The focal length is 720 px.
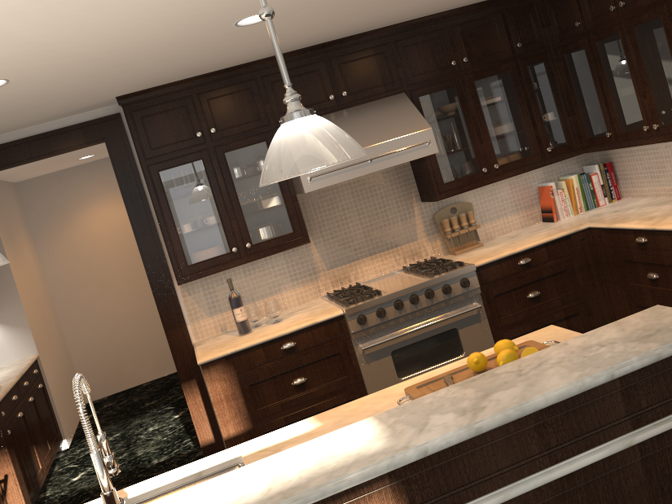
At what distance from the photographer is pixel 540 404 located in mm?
1862

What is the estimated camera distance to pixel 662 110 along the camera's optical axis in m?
4.32

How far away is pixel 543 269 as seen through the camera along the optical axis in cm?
486

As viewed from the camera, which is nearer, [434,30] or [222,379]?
[222,379]

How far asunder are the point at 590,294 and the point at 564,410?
325cm

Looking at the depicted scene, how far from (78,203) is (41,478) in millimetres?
3389

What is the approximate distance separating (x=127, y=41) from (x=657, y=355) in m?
2.47

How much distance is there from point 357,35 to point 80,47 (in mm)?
2245

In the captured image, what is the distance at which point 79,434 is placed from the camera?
704 cm

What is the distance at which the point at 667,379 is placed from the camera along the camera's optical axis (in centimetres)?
198

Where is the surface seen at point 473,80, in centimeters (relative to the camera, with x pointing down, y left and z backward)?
(-121, -97, -500)

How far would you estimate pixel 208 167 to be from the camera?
15.1ft

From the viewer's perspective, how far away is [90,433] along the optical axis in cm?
205

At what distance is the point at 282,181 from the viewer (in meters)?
4.72

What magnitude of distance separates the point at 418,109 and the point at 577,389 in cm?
331

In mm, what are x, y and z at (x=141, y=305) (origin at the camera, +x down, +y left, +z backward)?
(611, 2230, -8286)

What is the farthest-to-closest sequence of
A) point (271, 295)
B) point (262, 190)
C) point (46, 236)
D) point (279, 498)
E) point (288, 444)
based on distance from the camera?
point (46, 236) → point (271, 295) → point (262, 190) → point (288, 444) → point (279, 498)

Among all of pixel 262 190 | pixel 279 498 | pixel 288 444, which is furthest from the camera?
pixel 262 190

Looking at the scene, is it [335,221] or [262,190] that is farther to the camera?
[335,221]

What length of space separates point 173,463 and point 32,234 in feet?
12.2

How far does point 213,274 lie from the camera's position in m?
4.95

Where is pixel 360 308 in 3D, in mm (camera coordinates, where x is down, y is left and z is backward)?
(350, -151, -4500)

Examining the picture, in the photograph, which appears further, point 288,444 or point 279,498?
point 288,444
